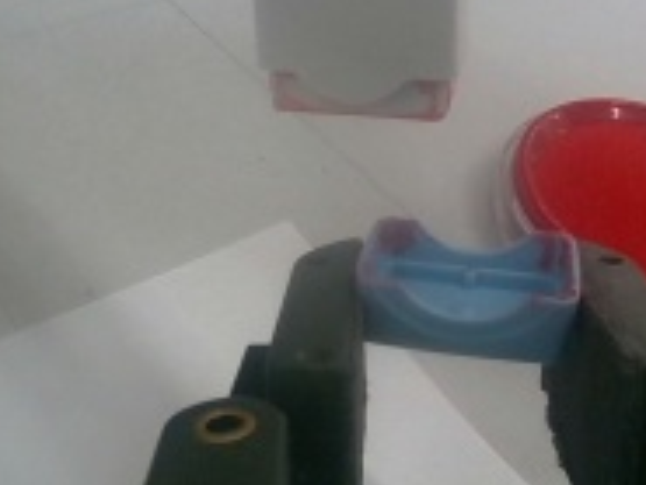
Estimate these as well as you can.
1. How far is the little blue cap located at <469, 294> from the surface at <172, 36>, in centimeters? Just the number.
18.1
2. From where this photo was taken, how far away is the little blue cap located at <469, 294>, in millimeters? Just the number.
77
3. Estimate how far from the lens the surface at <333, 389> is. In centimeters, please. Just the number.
6.3
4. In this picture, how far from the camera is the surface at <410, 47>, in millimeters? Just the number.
88
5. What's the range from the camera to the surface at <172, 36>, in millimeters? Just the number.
234
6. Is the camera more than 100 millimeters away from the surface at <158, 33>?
Yes.
